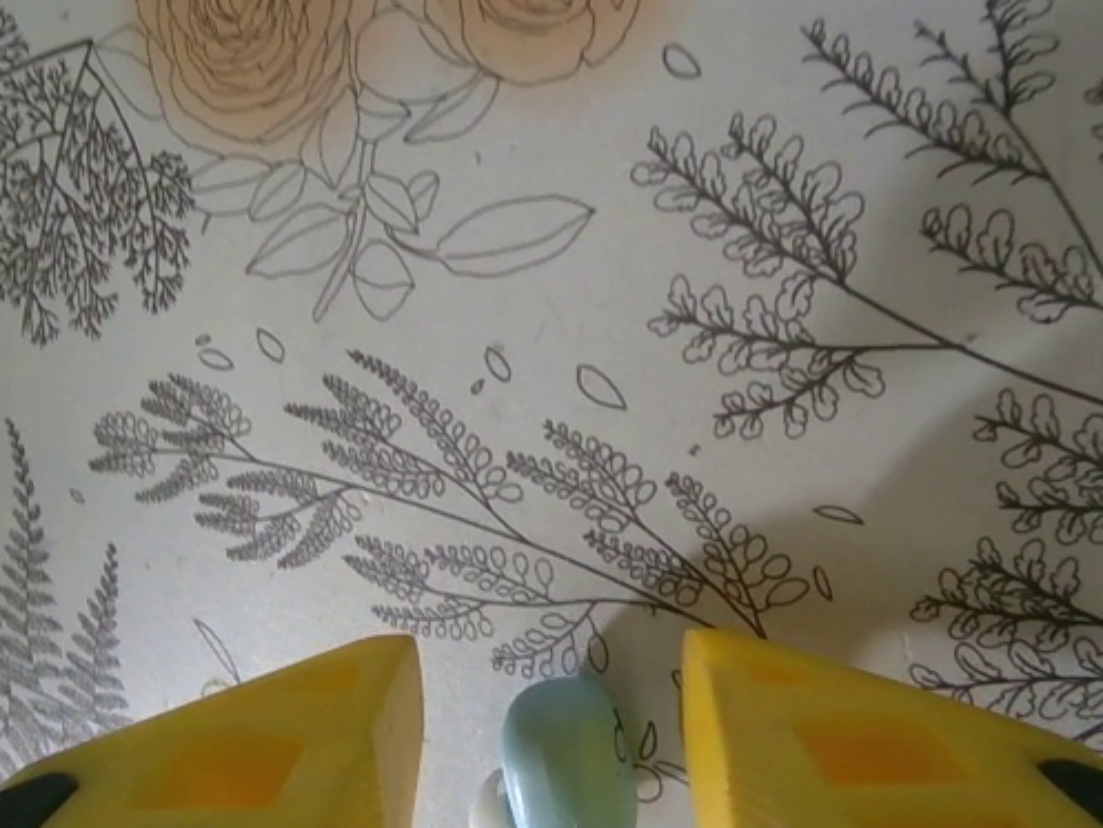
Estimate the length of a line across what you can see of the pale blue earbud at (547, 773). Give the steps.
Actual size: about 1.7 cm
Endpoints: (496, 773), (633, 773)
Apparent size = 633 - 496 = 137 px
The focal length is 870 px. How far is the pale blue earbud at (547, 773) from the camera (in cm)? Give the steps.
Distance = focal length * actual size / apparent size = 870 * 1.7 / 137 = 10.8 cm
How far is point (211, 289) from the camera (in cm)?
12.2
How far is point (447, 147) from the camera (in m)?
0.10
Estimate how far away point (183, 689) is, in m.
0.14
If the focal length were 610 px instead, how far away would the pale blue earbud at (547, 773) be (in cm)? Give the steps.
Distance = focal length * actual size / apparent size = 610 * 1.7 / 137 = 7.6 cm
